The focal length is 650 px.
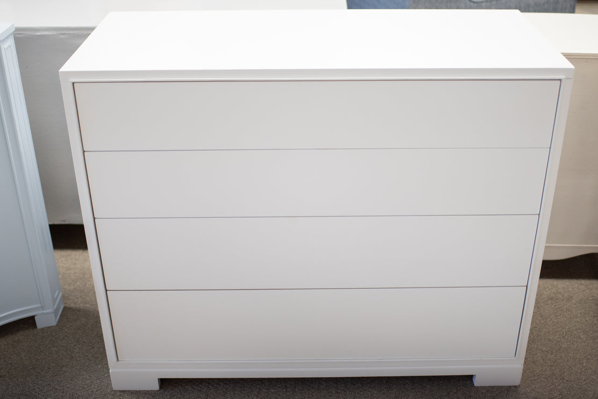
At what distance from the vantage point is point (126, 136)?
1.63 metres

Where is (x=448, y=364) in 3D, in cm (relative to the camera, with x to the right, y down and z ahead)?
(46, 51, 199)

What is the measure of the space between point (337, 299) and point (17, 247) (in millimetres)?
1078

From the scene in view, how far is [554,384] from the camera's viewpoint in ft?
6.70

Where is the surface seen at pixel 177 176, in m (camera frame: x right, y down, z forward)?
(-0.32, -0.06, 1.69)

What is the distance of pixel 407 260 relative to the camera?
5.93ft

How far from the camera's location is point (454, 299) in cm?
187

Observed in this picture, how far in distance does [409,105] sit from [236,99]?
0.43 m

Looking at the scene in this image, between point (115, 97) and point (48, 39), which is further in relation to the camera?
point (48, 39)

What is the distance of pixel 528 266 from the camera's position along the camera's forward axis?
1.82 metres

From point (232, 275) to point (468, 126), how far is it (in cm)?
77

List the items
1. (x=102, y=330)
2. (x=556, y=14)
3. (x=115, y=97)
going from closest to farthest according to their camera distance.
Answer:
1. (x=115, y=97)
2. (x=102, y=330)
3. (x=556, y=14)

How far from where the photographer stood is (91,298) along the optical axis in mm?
2452

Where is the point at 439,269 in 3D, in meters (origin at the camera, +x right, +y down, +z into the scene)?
(0.40, 0.20, 1.82)

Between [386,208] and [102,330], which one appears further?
[102,330]

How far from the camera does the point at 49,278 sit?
2265mm

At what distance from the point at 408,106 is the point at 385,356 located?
81cm

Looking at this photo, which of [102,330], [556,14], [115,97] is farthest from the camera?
[556,14]

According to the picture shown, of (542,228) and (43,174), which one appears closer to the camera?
(542,228)

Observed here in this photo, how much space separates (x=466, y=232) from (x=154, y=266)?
2.85 ft

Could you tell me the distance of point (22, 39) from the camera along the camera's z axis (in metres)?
2.30

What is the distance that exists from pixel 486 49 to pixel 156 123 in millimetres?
871

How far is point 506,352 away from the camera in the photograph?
1975mm
